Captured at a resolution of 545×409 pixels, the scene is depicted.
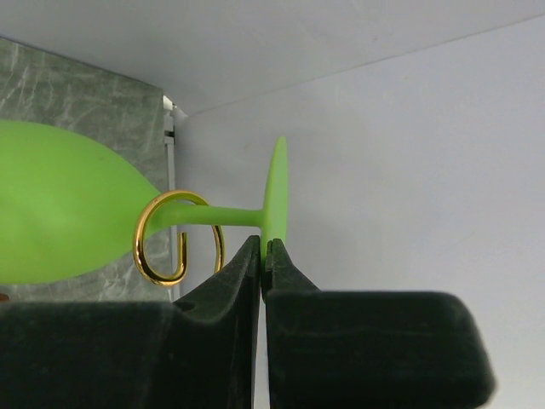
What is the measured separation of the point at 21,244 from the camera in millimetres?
133

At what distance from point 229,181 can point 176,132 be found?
12.3cm

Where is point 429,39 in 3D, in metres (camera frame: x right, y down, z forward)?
(0.136, -0.146, 0.298)

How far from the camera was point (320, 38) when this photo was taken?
30.7 centimetres

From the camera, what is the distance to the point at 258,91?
16.24 inches

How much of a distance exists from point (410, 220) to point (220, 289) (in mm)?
275

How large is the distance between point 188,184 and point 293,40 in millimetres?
258

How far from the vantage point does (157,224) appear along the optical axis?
15.4 cm

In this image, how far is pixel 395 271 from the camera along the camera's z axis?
33.0 cm

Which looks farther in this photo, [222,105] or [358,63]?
[222,105]

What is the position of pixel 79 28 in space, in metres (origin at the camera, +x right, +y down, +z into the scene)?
(-0.180, -0.156, 0.299)

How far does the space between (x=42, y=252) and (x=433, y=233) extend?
29.8cm

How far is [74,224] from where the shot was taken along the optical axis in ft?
0.448

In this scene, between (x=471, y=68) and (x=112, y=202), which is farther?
(x=471, y=68)

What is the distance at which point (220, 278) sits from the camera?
0.095 metres

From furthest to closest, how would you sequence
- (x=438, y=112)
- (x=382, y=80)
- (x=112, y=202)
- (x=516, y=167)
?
1. (x=382, y=80)
2. (x=438, y=112)
3. (x=516, y=167)
4. (x=112, y=202)

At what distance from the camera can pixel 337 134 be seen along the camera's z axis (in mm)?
362

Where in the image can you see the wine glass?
(60, 204)
